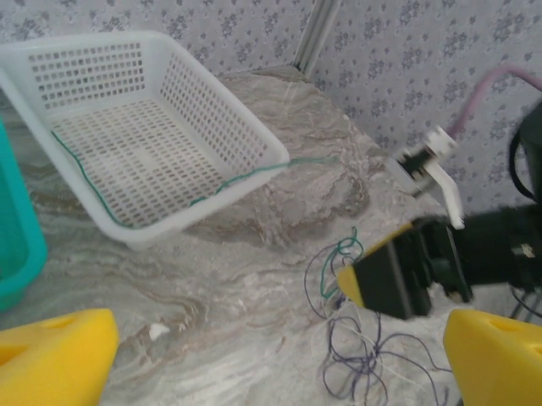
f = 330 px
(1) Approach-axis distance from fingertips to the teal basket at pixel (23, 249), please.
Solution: Around 19.0 centimetres to go.
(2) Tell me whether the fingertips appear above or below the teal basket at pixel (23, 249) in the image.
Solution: The fingertips appear below the teal basket at pixel (23, 249) in the image.
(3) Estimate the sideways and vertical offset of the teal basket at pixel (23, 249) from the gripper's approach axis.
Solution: Move the gripper 24.2 centimetres to the left and 10.1 centimetres down.
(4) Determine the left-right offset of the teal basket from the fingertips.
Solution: That's 24.2 centimetres to the left.
